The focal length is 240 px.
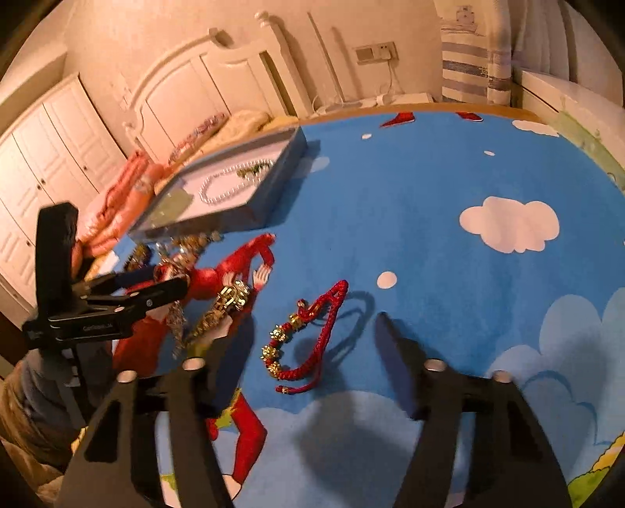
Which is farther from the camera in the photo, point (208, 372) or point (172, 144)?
point (172, 144)

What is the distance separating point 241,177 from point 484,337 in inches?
13.04

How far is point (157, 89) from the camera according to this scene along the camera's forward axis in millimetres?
997

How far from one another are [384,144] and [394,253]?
0.16 m

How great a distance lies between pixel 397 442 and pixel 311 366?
0.06m

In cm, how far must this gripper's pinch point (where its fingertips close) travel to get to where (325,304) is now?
2.2

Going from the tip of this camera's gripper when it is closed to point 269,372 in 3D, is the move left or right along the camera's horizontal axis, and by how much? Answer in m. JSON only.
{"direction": "left", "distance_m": 0.029}

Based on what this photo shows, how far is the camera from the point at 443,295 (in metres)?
0.12

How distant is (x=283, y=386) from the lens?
0.412 feet

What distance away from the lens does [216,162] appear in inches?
14.82

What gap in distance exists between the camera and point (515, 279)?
0.11m

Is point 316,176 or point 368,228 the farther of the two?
point 316,176

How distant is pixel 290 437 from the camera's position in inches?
4.09

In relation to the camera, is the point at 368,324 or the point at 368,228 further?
the point at 368,228

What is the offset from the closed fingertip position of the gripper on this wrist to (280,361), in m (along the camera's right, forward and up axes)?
(-0.022, 0.008, -0.027)

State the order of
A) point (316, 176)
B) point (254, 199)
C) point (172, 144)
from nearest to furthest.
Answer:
1. point (254, 199)
2. point (316, 176)
3. point (172, 144)

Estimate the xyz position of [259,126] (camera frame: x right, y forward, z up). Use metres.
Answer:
(-0.255, 0.992, 0.622)

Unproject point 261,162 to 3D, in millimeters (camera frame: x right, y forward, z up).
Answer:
(-76, 320, 137)

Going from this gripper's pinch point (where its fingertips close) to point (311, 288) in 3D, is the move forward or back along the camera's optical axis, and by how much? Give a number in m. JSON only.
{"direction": "forward", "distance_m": 0.035}

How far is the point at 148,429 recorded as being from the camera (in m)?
0.05

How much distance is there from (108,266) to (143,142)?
1.75 meters

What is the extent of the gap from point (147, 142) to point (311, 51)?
1478mm

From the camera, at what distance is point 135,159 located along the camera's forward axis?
1020 mm

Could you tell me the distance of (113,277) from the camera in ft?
0.63

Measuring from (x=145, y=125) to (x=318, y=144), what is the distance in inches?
71.47

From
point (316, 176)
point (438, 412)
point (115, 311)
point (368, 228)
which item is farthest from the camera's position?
point (316, 176)

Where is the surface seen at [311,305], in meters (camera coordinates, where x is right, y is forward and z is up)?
(-0.002, 0.153, -0.030)
